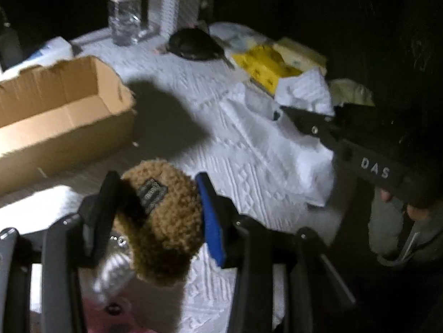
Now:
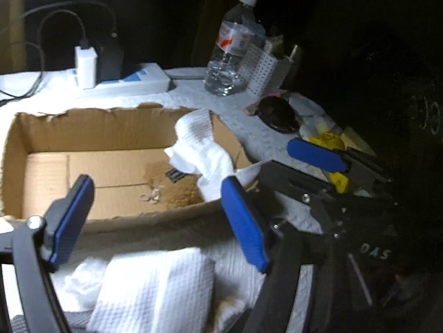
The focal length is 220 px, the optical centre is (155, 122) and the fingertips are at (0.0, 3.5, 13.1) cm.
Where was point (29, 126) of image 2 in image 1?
out of view
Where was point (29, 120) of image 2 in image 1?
out of view
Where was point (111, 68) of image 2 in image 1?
[13, 54]
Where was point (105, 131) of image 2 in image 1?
[2, 105]
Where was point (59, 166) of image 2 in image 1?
out of view
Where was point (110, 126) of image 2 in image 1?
[4, 98]
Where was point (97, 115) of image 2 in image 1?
out of view
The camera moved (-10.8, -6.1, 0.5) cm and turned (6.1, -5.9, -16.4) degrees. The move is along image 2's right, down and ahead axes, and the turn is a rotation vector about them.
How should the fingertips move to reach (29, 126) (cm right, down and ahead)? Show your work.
In image 1: out of view, so can't triangulate
Depth: about 22.0 cm
Right of the camera: about -14.3 cm
Down from the camera: about 0.5 cm
From the fingertips = (right, down, depth) - fingertips = (-14.3, 0.5, 22.0) - (0.0, 3.5, 13.1) = (-14.3, -3.0, 8.9) cm
Between the fingers? no
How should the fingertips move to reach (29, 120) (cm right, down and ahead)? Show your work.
In image 1: out of view, so can't triangulate
Depth: about 21.7 cm
Right of the camera: about -14.0 cm
Down from the camera: about -0.3 cm
From the fingertips = (right, down, depth) - fingertips = (-14.0, -0.3, 21.7) - (0.0, 3.5, 13.1) = (-14.0, -3.8, 8.6) cm
Between the fingers? no
